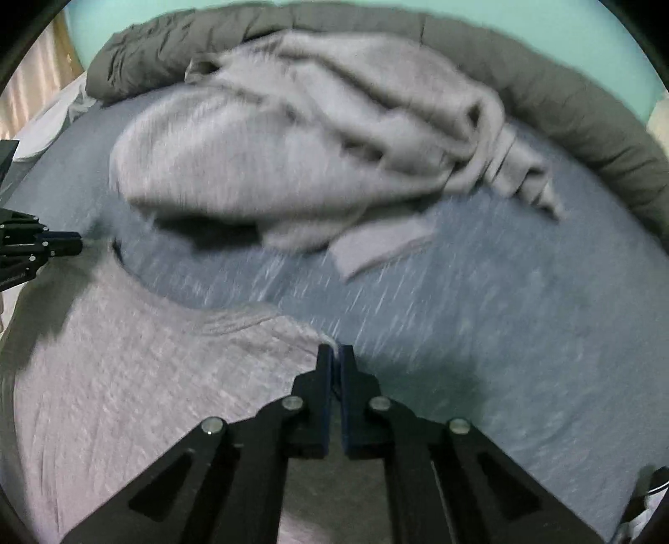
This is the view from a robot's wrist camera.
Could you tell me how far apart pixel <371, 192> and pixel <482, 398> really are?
5.8 inches
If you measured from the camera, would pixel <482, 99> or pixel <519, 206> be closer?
pixel <482, 99>
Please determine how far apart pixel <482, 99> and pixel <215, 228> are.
10.0 inches
